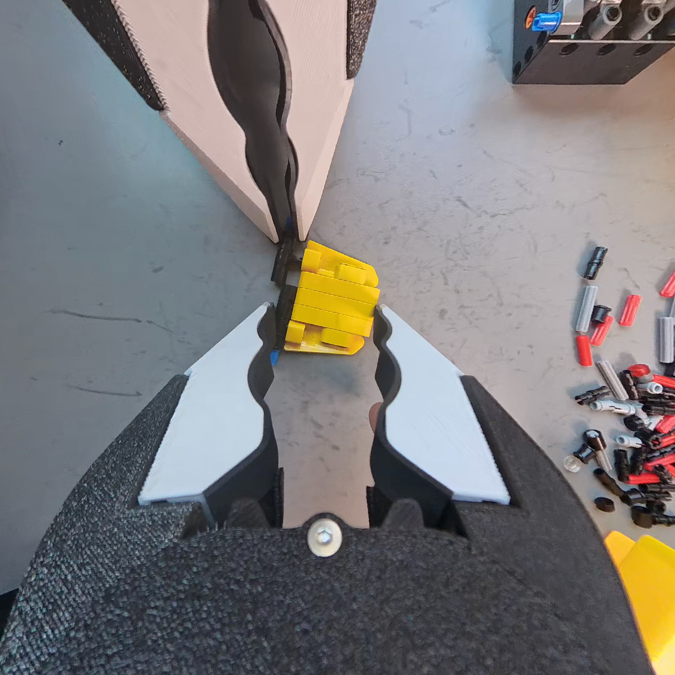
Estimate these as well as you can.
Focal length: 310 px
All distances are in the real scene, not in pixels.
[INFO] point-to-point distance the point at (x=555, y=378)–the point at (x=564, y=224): 8 cm
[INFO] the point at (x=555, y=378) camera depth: 17 cm
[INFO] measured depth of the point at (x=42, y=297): 15 cm
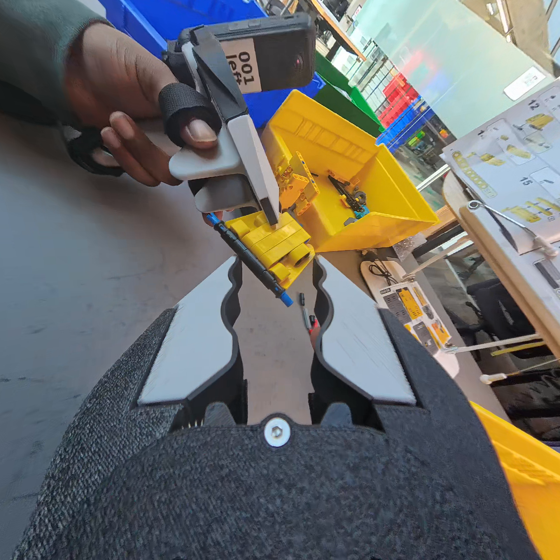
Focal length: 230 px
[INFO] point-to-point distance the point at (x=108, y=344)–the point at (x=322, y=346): 15 cm
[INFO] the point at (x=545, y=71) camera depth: 276 cm
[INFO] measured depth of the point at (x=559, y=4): 282 cm
